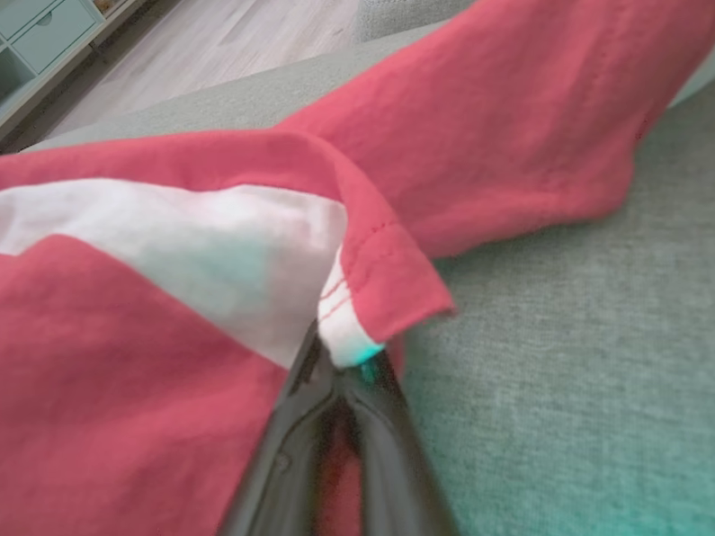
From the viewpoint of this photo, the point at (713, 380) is 8.0 cm away.
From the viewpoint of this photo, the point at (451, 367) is 10.0 cm away.
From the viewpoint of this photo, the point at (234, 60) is 145.2 cm away.
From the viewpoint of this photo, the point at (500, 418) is 8.9 cm away.
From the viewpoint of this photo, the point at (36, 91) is 174.0 cm away.
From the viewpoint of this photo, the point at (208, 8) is 201.1 cm away.
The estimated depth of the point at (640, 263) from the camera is 10.0 cm.
